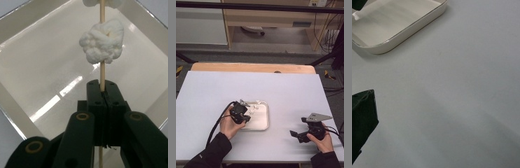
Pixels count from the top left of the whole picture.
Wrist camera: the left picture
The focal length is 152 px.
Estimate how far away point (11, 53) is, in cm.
13.2
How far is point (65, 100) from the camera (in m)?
0.126
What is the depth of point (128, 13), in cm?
15.2
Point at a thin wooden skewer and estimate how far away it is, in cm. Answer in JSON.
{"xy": [103, 69], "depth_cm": 9.5}
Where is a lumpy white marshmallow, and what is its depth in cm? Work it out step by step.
Position in the image: (103, 41)
Endpoints: (97, 24), (110, 62)
Span in the image = √((110 - 97)² + (62 - 24)²) = 40 px
Real span ≈ 2.4 cm
Depth = focal length × real span / span in the image = 152 × 2.4 / 40 = 9.1 cm
